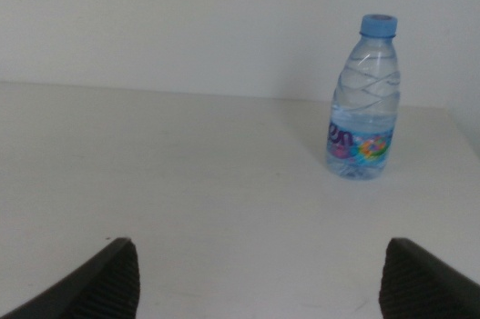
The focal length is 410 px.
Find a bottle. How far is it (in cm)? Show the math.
Pixel: (366, 106)
Edges: (354, 178), (378, 14)
Apparent size = sqrt((378 - 354)**2 + (178 - 14)**2) = 166 px
Actual size ~ 16.3 cm
Distance = focal length * actual size / apparent size = 410 * 16.3 / 166 = 40.3 cm
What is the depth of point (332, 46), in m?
0.581
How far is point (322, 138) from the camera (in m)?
0.522
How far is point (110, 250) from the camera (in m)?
0.105
